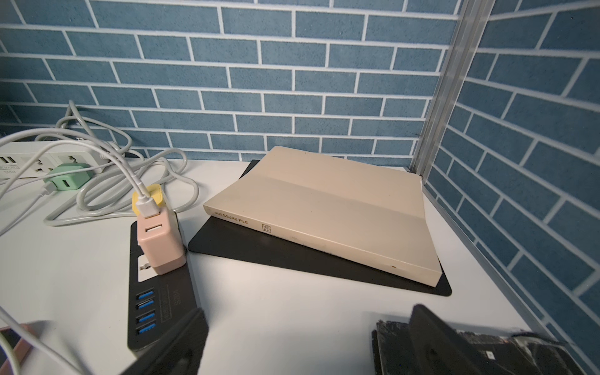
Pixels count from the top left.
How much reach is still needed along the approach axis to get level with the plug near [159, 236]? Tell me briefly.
8.3 centimetres in the pointing direction.
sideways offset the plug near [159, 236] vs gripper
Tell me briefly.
Best guess: 12.4 centimetres to the left.
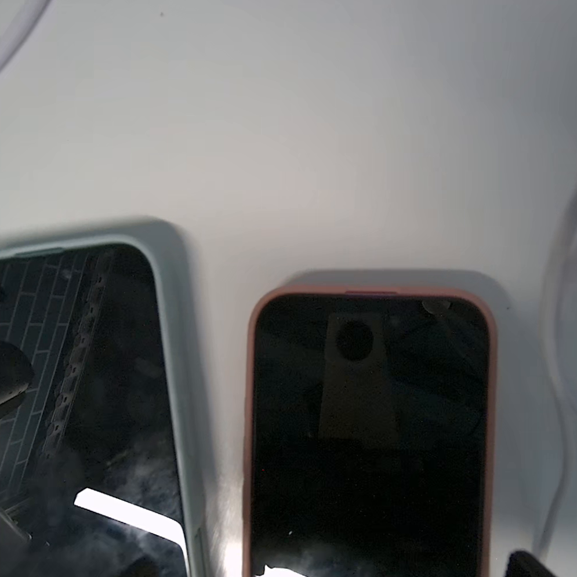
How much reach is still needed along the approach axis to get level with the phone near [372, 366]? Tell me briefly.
4.0 centimetres in the pointing direction.
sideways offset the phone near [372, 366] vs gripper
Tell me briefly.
Best guess: 1.5 centimetres to the right.
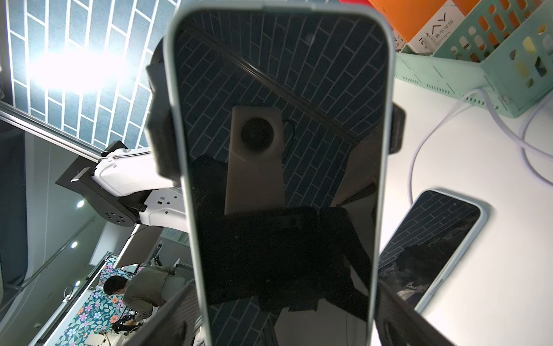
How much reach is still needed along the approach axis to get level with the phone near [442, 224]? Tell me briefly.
12.5 centimetres in the pointing direction.
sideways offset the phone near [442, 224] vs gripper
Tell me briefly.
Best guess: 19.8 centimetres to the right.
